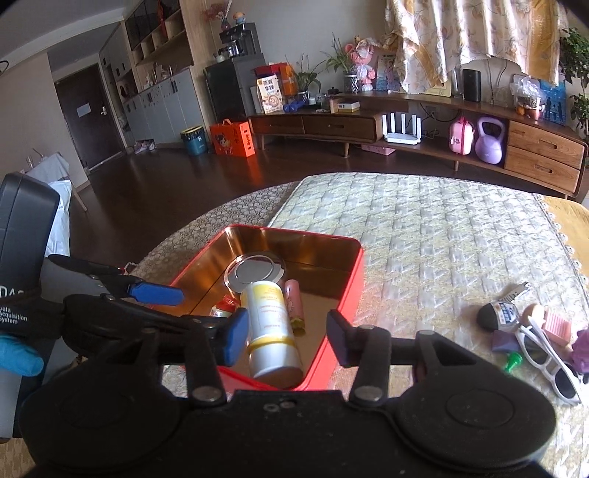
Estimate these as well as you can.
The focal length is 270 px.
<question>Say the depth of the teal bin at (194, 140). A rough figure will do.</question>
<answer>Approximately 2.6 meters</answer>
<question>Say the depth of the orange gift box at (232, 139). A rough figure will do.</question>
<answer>Approximately 2.2 meters</answer>
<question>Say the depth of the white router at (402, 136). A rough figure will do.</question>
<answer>Approximately 1.6 meters</answer>
